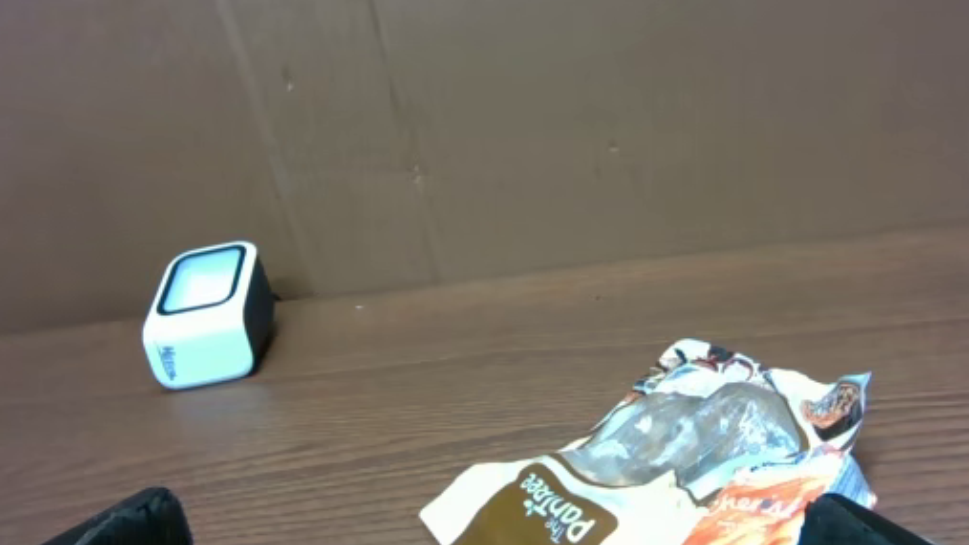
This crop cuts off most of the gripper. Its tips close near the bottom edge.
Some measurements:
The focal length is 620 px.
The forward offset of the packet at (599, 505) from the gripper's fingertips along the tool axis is 15.3 cm.
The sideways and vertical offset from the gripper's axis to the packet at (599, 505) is 4.3 cm right and 14.0 cm down.
